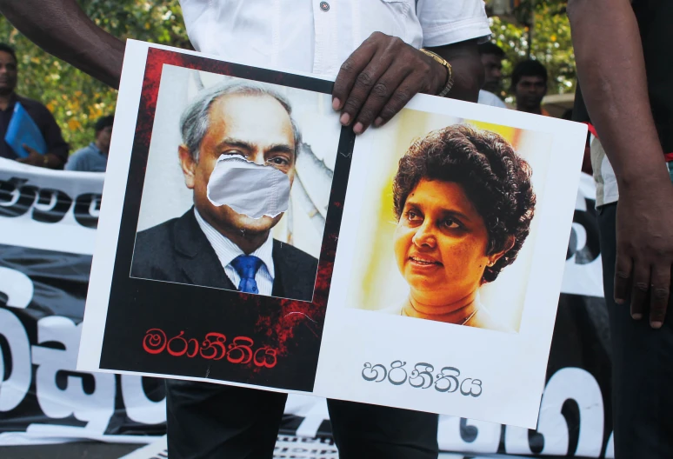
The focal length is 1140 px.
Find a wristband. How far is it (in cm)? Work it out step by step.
Location: (448, 69)
Endpoints: (423, 48), (450, 89)
Size in pixels = sqrt((450 - 423)**2 + (89 - 48)**2) = 49 px
True size ~ 6.8 cm
Distance = focal length * true size / size in pixels = 1140 * 6.8 / 49 = 158.2 cm
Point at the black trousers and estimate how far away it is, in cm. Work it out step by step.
Location: (263, 416)
Endpoints: (169, 416), (435, 435)
Size in pixels = sqrt((435 - 169)**2 + (435 - 416)**2) = 267 px
True size ~ 37.4 cm
Distance = focal length * true size / size in pixels = 1140 * 37.4 / 267 = 159.7 cm
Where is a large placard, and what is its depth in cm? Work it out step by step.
Location: (329, 242)
Endpoints: (103, 204), (558, 277)
Size in pixels = sqrt((558 - 103)**2 + (277 - 204)**2) = 461 px
True size ~ 58.4 cm
Distance = focal length * true size / size in pixels = 1140 * 58.4 / 461 = 144.4 cm
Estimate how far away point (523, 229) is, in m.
1.456
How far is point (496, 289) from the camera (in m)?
1.460
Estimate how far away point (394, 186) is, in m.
1.448
